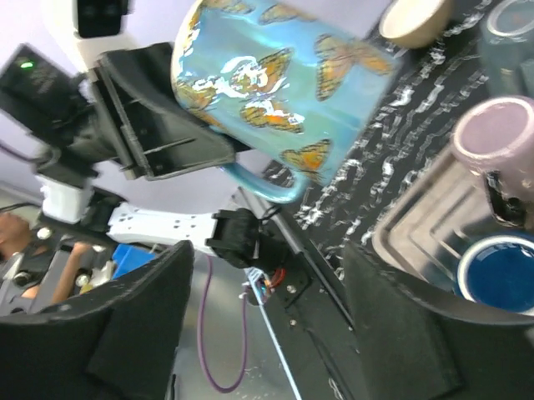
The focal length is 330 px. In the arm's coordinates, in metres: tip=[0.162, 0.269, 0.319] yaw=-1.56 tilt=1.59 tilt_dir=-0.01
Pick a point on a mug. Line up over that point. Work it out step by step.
Mug: at (492, 141)
Where the gripper would land: (509, 368)
Error right in the image ≈ 0.094 m, after correcting for the viewing angle (in raw pixels, the point is left of the landing spot)
Error up in the image ≈ 0.171 m
Image right, in the arm's axes = (cos(yaw), sin(yaw)) = (cos(-1.56), sin(-1.56)) = (0.011, -1.000)
Image up, in the arm's axes = (-sin(yaw), cos(yaw)) = (1.000, 0.011)
Move = error right × image right + error up × image up = 0.094 × (0.011, -1.000) + 0.171 × (1.000, 0.011) = (0.172, -0.092) m
New position = tip + move = (0.162, 0.269) + (0.172, -0.092) = (0.334, 0.177) m
Distance to move = √(0.172² + (-0.092)²) = 0.195 m
Lined up before the move (within 0.02 m)? 0.195 ≥ 0.02, so no
